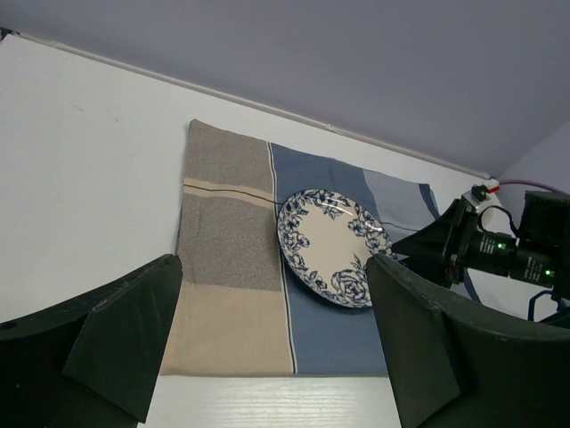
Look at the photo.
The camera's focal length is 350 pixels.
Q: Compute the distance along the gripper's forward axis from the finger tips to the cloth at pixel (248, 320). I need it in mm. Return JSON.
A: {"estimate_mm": 90}
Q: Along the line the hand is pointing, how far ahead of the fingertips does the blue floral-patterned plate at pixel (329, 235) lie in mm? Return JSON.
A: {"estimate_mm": 252}
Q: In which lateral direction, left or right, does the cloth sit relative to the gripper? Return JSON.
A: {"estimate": "left"}
